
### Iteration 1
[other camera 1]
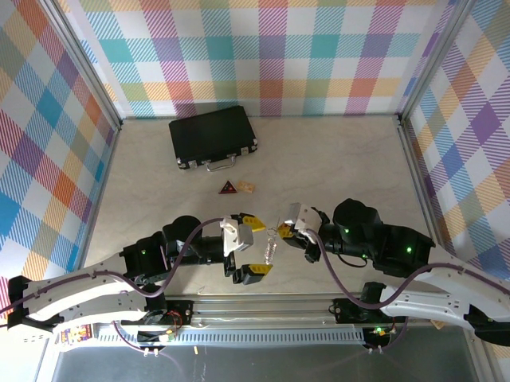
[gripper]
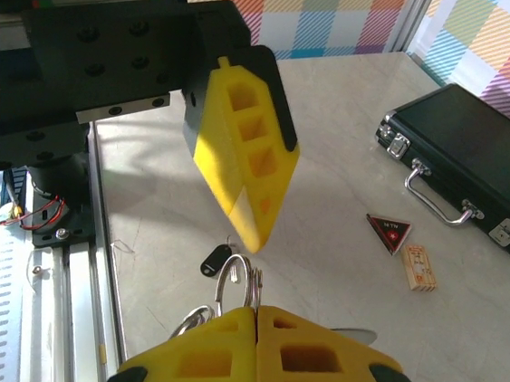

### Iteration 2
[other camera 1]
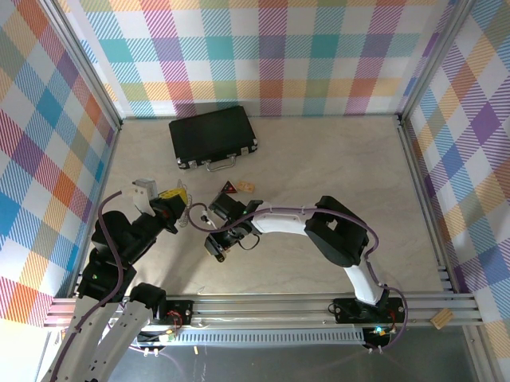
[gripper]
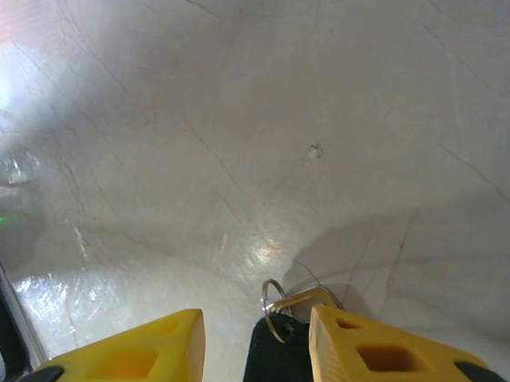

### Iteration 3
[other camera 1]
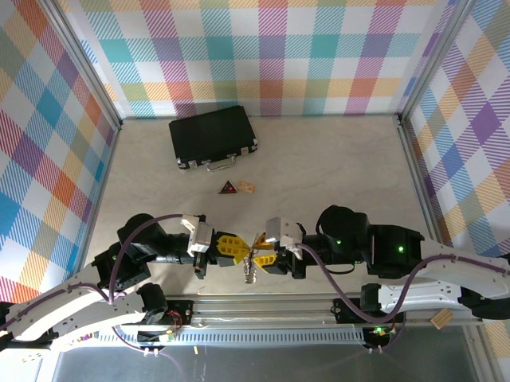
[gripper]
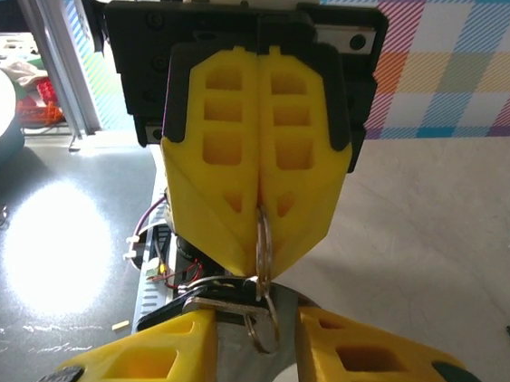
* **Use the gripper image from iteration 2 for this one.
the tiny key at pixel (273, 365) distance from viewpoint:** 11 cm
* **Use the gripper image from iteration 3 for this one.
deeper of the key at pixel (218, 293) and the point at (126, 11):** The point at (126, 11)
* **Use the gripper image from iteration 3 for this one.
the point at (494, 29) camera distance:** 66 cm
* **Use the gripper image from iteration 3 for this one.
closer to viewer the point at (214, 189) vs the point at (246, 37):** The point at (214, 189)
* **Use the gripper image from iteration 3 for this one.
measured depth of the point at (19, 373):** 40 cm
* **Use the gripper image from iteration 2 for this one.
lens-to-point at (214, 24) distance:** 11 cm
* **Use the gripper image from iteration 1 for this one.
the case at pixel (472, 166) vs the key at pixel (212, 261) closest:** The key
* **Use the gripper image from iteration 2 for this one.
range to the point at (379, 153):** 9 cm
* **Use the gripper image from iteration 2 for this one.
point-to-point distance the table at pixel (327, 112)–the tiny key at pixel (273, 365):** 8 cm
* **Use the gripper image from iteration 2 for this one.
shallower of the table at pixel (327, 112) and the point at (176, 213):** The table at pixel (327, 112)
